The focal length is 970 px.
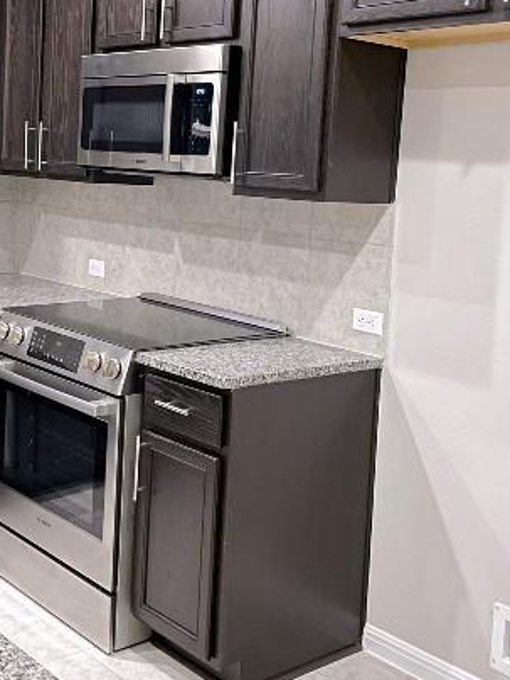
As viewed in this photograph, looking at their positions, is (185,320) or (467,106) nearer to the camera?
(467,106)

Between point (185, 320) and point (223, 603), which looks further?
point (185, 320)

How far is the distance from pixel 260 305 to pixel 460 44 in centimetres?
115

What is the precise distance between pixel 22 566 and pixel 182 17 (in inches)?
79.2

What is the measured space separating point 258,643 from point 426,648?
1.78 ft

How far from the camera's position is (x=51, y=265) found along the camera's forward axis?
14.7 ft

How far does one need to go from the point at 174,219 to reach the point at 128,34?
75 cm

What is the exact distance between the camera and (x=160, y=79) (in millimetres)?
3226

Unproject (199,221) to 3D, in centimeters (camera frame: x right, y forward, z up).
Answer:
(-21, 369, 46)

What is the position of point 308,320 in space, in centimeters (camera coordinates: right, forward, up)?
(18, 335, 7)

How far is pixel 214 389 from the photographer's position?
2786 mm

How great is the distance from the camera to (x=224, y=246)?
142 inches

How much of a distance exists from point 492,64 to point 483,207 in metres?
0.41

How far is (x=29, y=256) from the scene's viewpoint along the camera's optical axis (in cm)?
461

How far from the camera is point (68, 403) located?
3121 millimetres

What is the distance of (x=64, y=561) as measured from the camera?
3.28 metres

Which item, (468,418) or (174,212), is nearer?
(468,418)

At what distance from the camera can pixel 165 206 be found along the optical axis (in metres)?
3.84

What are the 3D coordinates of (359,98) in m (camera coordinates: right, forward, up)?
(0.32, 2.89, 0.73)

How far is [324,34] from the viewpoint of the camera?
280 cm

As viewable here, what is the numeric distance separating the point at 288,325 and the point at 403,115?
833 mm
